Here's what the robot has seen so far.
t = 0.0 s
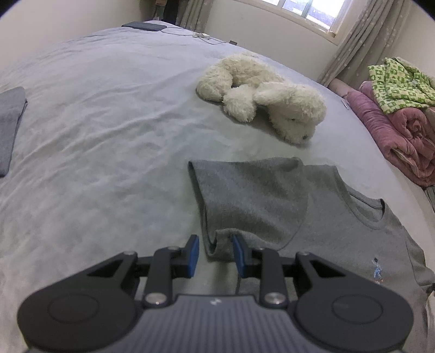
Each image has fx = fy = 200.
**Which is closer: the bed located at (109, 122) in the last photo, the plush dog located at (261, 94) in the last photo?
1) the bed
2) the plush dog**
1

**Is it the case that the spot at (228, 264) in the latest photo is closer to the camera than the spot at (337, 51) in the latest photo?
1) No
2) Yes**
2

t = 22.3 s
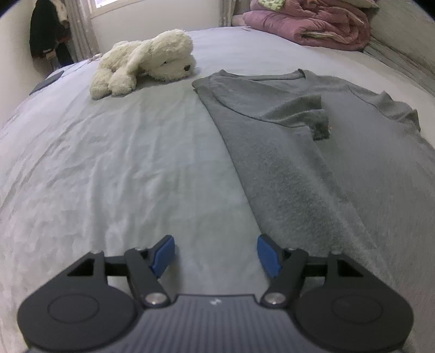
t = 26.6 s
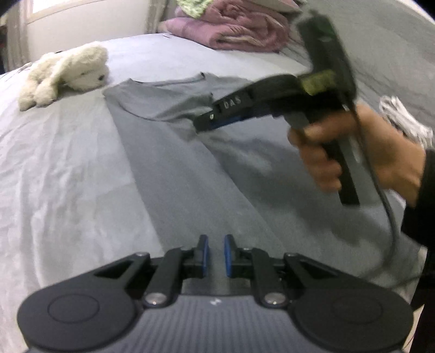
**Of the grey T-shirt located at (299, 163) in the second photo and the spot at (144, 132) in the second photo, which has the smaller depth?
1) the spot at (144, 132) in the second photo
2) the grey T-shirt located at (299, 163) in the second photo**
2

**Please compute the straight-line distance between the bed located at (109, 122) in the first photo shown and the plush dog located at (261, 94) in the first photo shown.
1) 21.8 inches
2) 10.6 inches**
2

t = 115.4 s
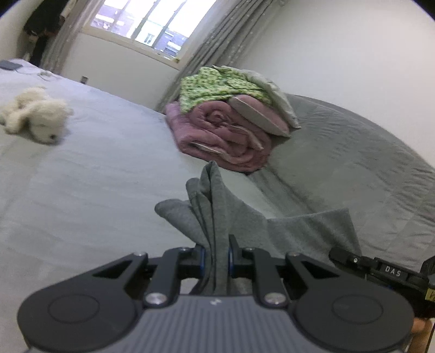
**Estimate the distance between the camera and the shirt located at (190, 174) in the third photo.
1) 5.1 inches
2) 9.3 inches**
2

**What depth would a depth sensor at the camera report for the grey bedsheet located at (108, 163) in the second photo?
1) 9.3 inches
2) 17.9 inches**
1

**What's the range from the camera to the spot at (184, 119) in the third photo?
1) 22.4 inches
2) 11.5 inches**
2

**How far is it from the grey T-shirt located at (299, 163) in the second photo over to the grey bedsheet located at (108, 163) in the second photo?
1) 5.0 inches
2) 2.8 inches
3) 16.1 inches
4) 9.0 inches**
4

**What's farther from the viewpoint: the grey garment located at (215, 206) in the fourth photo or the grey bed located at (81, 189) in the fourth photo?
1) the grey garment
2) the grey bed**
2

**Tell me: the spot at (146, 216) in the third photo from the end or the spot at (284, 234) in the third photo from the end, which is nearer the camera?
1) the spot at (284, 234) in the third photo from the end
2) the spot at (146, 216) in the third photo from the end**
1

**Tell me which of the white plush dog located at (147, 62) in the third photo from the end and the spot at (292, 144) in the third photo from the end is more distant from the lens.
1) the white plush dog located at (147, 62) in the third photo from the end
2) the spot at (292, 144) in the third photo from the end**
1

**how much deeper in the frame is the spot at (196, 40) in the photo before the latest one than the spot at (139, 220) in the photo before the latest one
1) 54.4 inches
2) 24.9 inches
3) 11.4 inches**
2

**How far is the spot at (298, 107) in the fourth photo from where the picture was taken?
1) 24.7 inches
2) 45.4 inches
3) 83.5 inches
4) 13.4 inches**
2

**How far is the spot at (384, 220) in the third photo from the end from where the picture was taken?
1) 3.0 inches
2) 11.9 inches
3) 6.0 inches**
3

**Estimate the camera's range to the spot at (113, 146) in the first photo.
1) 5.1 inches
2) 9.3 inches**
2

